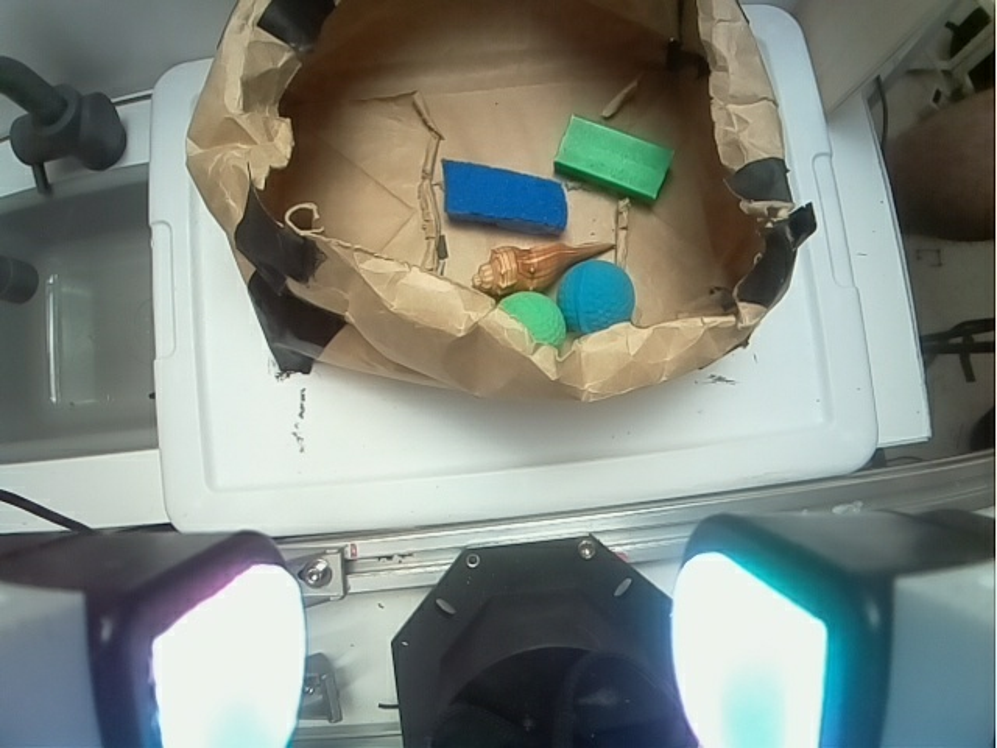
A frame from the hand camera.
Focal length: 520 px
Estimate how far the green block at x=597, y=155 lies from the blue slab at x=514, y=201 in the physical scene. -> 5.6 cm
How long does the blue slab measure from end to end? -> 6.9 cm
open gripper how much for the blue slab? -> 3.1 cm
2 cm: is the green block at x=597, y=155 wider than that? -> yes
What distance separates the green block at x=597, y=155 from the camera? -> 29.0 cm
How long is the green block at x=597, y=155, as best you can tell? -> 6.2 cm
